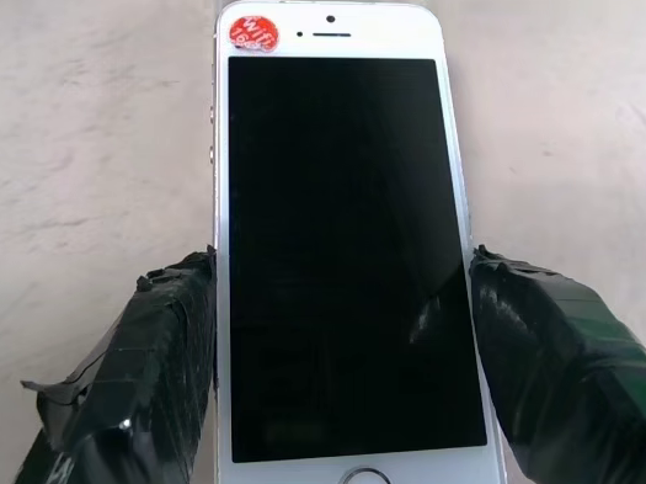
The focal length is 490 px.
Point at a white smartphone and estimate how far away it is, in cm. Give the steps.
Location: (343, 249)
Edge pixels: (214, 236), (468, 233)
Span in the image = √((468 - 214)² + (236 - 233)²) = 254 px
Real span ≈ 5.5 cm
Distance = focal length · real span / span in the image = 490 · 5.5 / 254 = 10.6 cm
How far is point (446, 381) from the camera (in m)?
0.09
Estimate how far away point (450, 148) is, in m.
0.11
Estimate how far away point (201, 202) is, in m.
0.12
